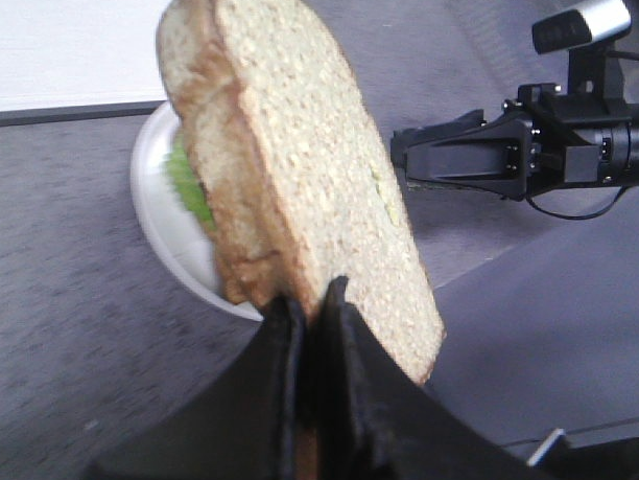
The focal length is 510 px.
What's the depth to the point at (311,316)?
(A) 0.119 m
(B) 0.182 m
(A) 0.119 m
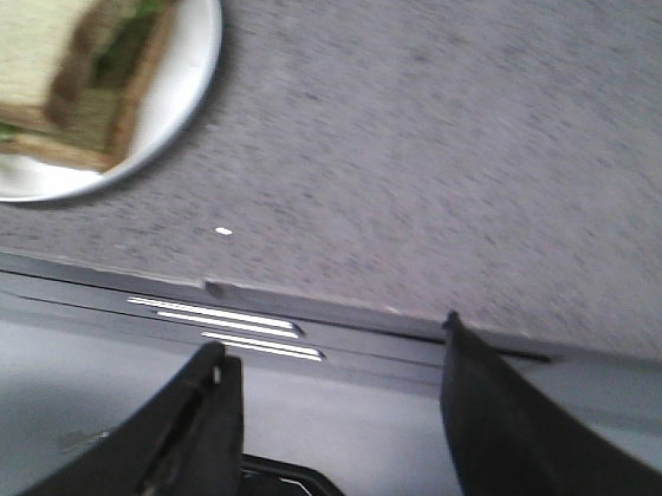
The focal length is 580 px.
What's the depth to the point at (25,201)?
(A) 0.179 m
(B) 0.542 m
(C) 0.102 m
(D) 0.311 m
(D) 0.311 m
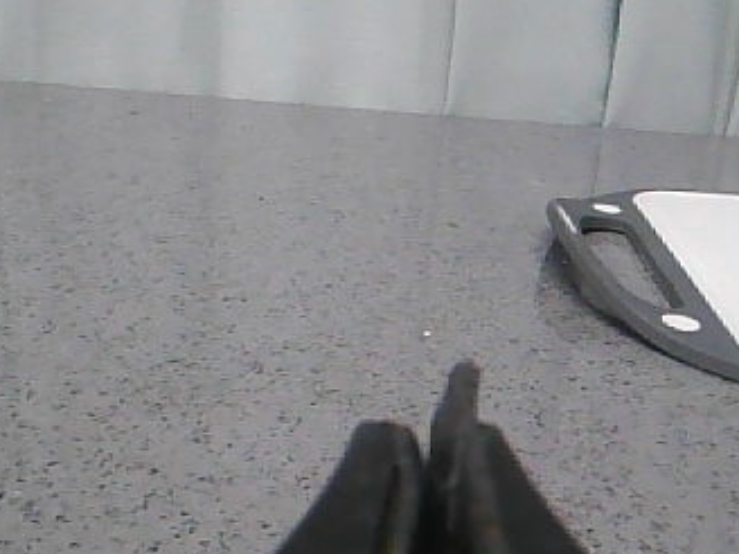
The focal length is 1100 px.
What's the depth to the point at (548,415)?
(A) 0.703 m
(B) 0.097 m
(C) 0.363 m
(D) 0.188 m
(C) 0.363 m
